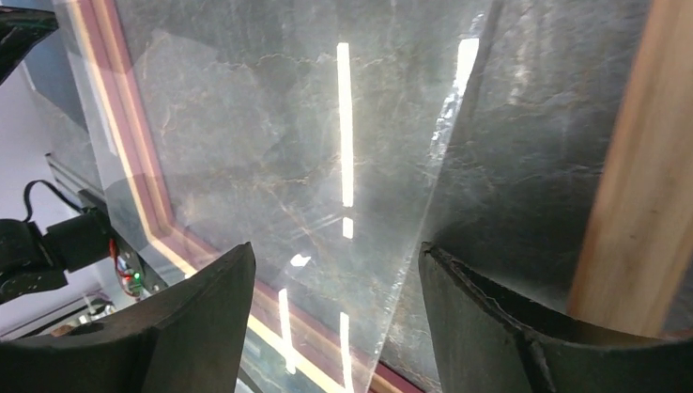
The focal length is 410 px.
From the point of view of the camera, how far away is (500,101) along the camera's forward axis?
0.372 feet

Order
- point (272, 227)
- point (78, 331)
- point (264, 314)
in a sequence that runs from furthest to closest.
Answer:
point (264, 314), point (272, 227), point (78, 331)

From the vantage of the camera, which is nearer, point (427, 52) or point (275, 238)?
point (427, 52)

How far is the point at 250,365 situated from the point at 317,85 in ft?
0.888

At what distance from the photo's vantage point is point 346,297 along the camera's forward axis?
20.3 cm

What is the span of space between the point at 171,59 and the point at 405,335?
0.202 metres

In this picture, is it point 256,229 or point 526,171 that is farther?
point 256,229

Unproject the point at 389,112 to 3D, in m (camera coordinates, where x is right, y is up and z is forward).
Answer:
(0.015, 0.029, 0.141)

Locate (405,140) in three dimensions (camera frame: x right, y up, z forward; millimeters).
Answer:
(20, 19, 141)

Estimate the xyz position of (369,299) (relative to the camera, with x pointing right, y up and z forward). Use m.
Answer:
(0.011, -0.048, 0.190)

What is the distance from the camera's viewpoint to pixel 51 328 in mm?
738

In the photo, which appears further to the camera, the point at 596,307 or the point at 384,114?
the point at 384,114

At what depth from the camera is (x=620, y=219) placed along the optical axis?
9.6 cm

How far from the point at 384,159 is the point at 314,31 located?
54mm

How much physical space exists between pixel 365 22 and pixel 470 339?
0.335ft

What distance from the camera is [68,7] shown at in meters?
0.306

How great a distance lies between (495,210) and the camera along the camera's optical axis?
12.7 cm

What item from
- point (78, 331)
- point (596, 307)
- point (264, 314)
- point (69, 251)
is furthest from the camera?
point (69, 251)

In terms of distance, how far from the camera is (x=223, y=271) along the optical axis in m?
0.109

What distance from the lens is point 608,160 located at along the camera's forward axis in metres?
0.099

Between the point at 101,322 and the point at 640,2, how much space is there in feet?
0.413

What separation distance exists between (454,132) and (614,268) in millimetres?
57

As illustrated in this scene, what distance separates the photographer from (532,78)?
0.105 metres
